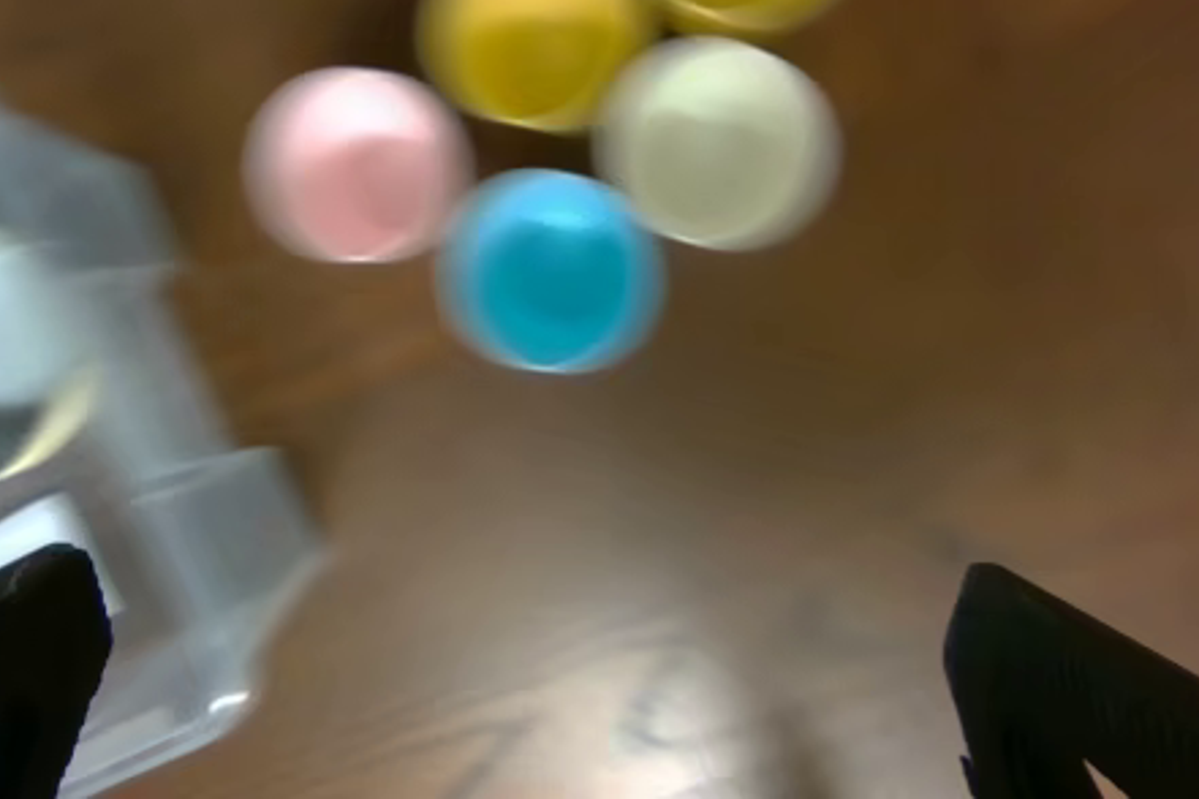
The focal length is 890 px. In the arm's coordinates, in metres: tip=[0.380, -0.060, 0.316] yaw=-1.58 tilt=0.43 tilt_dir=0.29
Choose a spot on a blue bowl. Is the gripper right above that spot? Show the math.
Blue bowl: pixel (550, 264)
Going straight down, the gripper lands at: (611, 366)
Error right in the picture ≈ -0.022 m
Error up in the picture ≈ 0.047 m
Picture right, in the arm's axes = (cos(yaw), sin(yaw)) = (cos(-1.58), sin(-1.58)) = (-0.009, -1.000)
Picture up, in the arm's axes = (-sin(yaw), cos(yaw)) = (1.000, -0.009)
Move = error right × picture right + error up × picture up = -0.022 × (-0.009, -1.000) + 0.047 × (1.000, -0.009) = (0.047, 0.022) m
Target = tip + move = (0.380, -0.060) + (0.047, 0.022) = (0.427, -0.038) m
Distance to move = √(0.047² + 0.022²) = 0.052 m
Lined up (within 0.02 m)? 0.052 ≥ 0.02, so no
